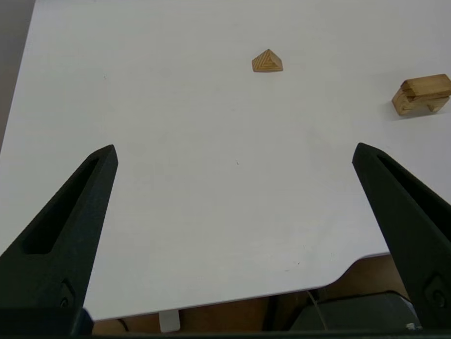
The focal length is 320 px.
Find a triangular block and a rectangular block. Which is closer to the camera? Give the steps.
Triangular block: pixel (267, 62), depth ~ 48.7 cm
Rectangular block: pixel (429, 85), depth ~ 42.2 cm
Comparison: 42.2 < 48.7
Answer: rectangular block
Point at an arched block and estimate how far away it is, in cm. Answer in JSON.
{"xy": [410, 105], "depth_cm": 43.4}
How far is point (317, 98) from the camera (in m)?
0.47
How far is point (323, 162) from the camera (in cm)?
41.7
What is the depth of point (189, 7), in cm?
57.9
